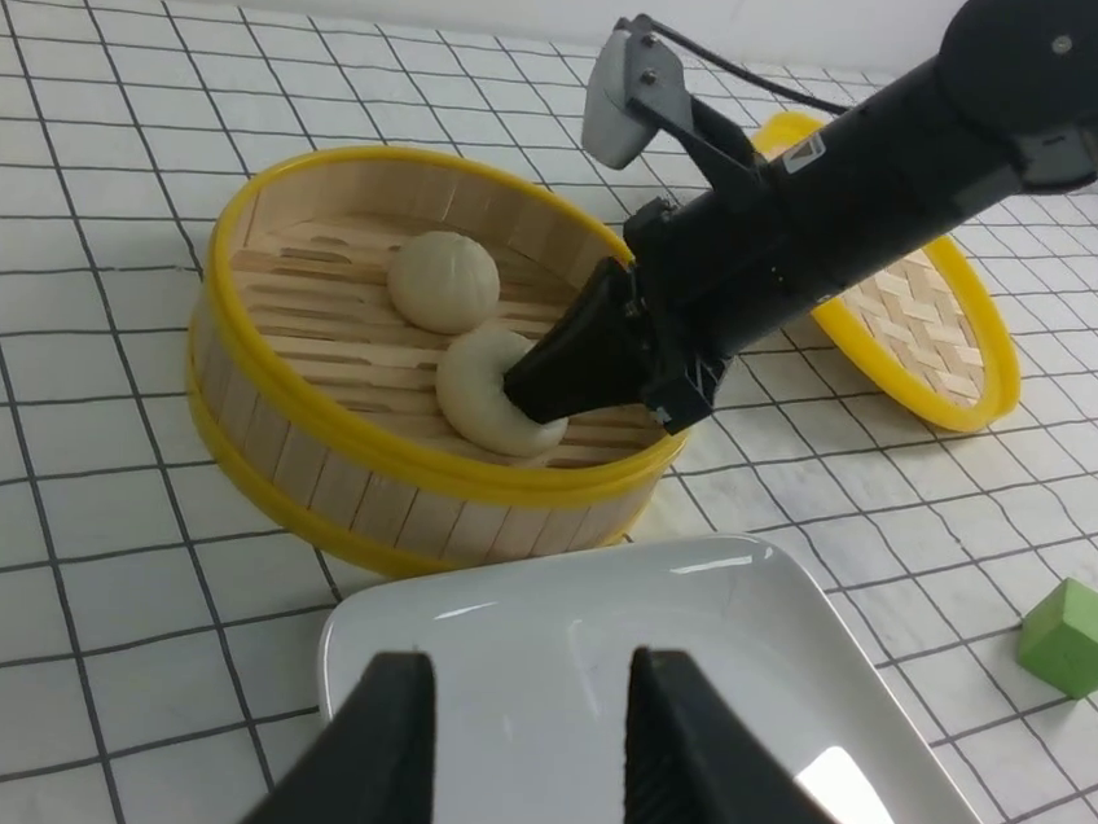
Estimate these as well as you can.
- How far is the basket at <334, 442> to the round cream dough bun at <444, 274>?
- Just about 0.127 metres.
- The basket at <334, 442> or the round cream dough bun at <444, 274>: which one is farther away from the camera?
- Farther: the round cream dough bun
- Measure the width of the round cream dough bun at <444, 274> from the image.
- Close to 0.051 metres.
